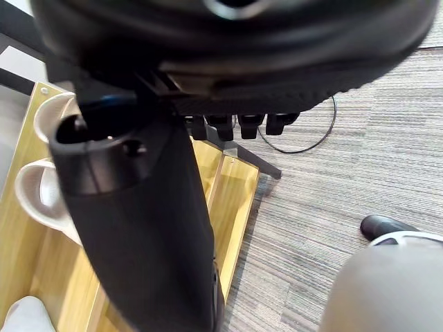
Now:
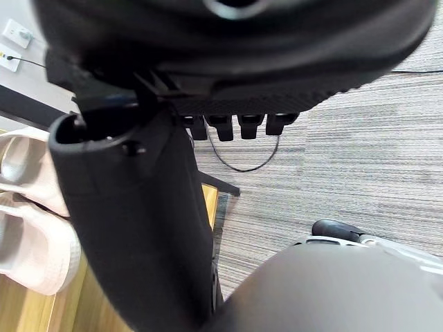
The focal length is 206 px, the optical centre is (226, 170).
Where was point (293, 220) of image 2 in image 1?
[340, 211]
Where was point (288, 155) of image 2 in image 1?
[344, 140]
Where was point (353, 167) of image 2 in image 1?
[422, 160]
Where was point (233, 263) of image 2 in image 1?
[266, 246]
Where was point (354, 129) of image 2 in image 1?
[431, 115]
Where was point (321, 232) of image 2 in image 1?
[372, 230]
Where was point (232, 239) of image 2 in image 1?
[267, 222]
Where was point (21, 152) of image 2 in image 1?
hidden
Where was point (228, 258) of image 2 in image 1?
[261, 240]
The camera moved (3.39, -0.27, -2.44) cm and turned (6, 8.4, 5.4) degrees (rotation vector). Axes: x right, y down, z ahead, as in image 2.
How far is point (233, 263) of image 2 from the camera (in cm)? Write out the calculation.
Same point in image 1: (266, 246)
Lens distortion: small
With the camera's turn undone = (266, 246) rotated by (-6, -8.4, -5.4) degrees = (245, 267)
Shift in x = 245 - 233 = 12 px
Pixels from centre = 245 - 226 = 19 px
Depth = (focal length * move right - pixels from centre * move ahead) / shift = (206 * 3.39 - 19 * (-2.44)) / 12 = (698.34 - (-46.36)) / 12 = 744.7 / 12 = 62.1 cm
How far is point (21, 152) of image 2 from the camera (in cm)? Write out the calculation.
Same point in image 1: hidden, so can't triangulate
Depth ≈ 27.1 cm
